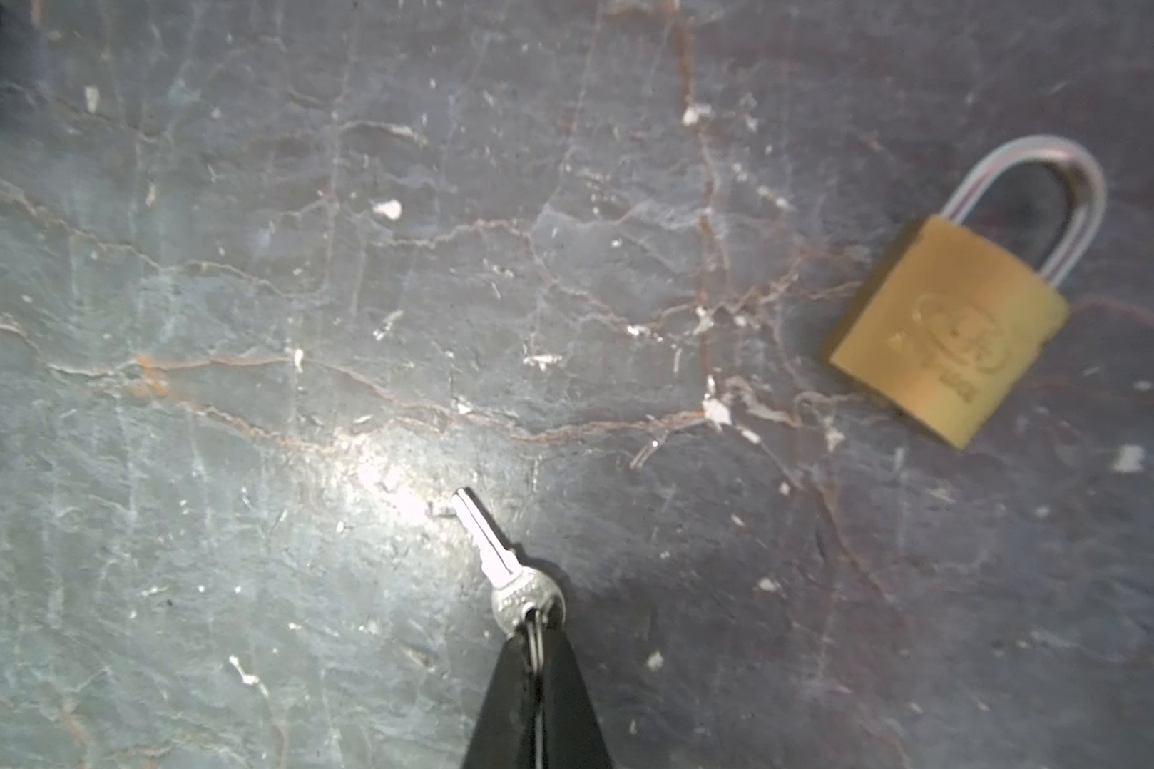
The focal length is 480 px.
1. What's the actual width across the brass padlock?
0.025m
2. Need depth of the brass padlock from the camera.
0.070m
